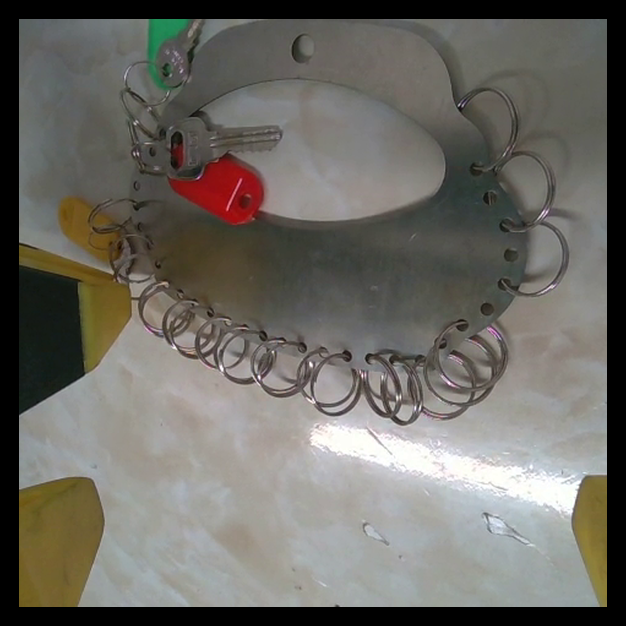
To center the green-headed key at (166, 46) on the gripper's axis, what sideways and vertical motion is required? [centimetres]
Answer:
Left 6.9 centimeters and up 8.7 centimeters.
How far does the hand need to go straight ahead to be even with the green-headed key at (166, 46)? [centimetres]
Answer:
15.5 centimeters.
